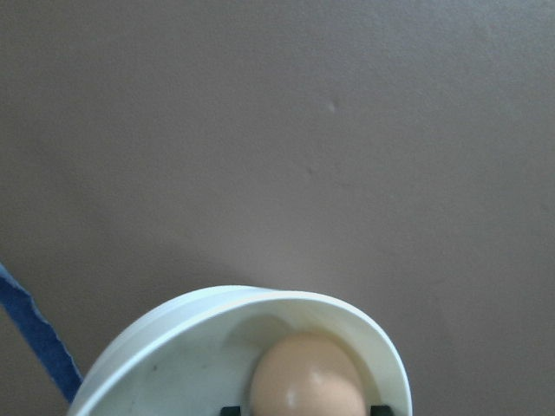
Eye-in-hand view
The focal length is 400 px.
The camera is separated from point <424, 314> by 7.4 inches.
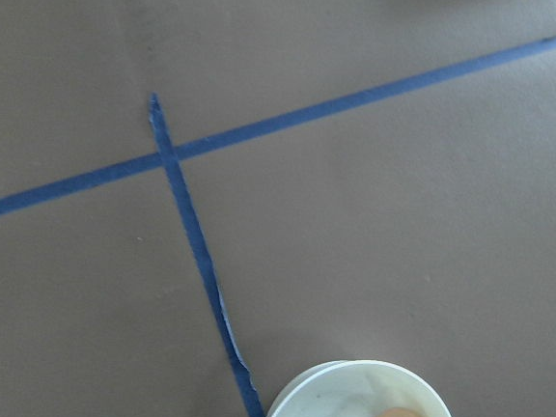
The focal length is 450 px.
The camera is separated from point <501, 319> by 12.5 inches.
